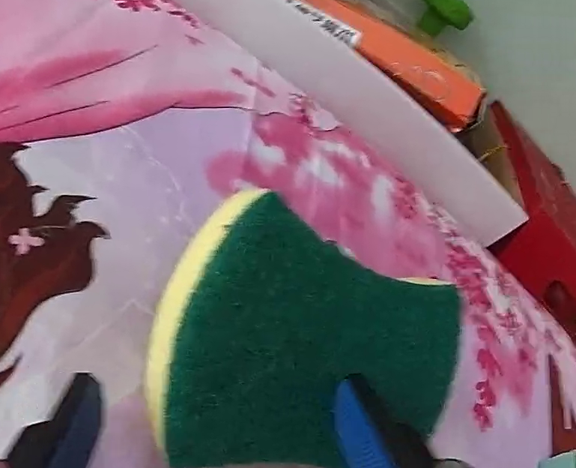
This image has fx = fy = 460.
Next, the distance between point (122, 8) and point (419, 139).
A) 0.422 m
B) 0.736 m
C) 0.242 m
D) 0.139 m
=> C)
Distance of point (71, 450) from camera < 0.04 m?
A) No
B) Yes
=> A)
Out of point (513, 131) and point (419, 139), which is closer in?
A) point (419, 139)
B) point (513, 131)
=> A)
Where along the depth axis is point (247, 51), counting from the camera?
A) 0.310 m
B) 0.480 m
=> A)
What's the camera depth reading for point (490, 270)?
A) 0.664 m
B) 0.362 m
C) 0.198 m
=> B)
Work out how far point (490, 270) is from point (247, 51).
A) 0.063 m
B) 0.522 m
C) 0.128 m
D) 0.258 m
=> D)
